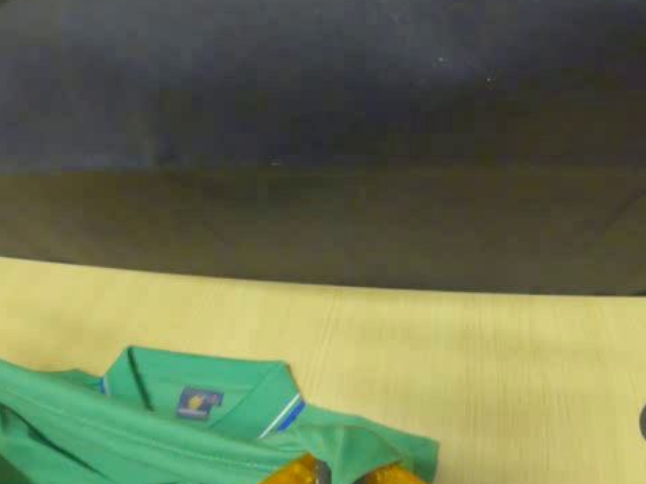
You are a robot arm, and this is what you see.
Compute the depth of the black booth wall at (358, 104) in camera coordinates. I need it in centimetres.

~22 centimetres

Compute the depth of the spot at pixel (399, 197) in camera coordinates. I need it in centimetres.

~28 centimetres

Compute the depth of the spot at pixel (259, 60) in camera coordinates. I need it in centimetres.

~21 centimetres

